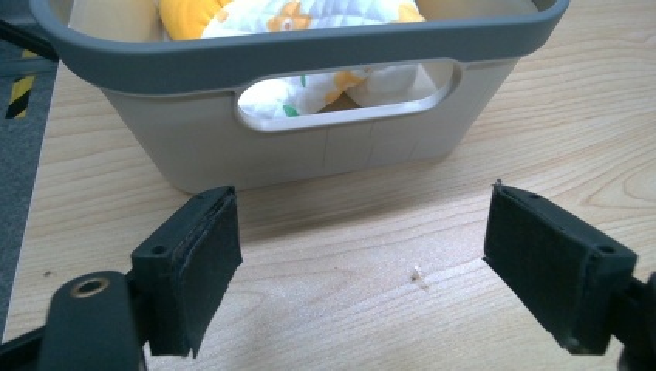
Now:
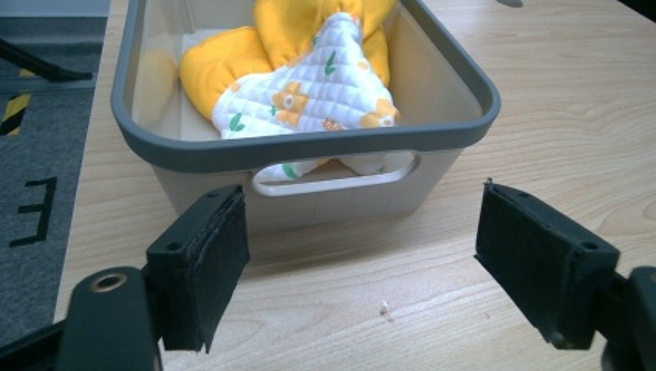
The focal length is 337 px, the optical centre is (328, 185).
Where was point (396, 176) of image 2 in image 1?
[428, 104]
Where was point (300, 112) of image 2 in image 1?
hidden
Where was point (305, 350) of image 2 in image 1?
[319, 325]
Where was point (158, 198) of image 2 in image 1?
[138, 153]
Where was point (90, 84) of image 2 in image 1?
hidden
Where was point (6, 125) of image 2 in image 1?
[13, 109]
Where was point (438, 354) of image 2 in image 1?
[486, 327]
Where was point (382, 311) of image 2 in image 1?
[414, 276]
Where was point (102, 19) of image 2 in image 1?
out of view
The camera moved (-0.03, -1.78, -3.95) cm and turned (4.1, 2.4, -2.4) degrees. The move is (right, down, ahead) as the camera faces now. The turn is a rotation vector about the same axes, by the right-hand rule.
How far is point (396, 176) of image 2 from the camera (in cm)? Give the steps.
Match in image 1: (428, 104)
Lens distortion: small
With the camera's turn undone = (428, 104) rotated by (-4.1, -2.4, 2.4) degrees = (414, 134)
Shift in y = 134 − 176 = -42 px
Pixels from centre = 134 − 185 = -51 px
Depth = (focal length × move down − pixels from centre × move ahead) / shift = (337 × (-1.78) − (-51) × (-3.95)) / (-42) = (-599.86 − 201.45) / (-42) = -801.31 / (-42) = 19.1 cm
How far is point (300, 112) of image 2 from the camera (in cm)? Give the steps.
Match in image 1: hidden, so can't triangulate
Depth ≈ 22.1 cm
